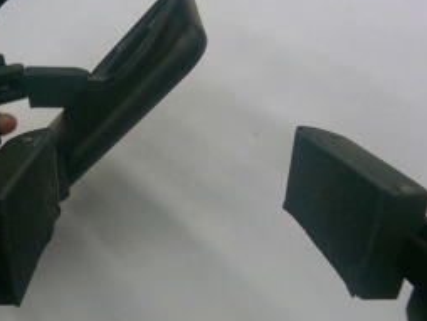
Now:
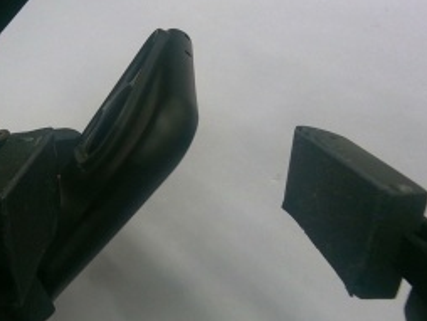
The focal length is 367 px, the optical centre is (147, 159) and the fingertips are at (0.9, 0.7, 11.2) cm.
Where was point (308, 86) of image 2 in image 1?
[285, 59]
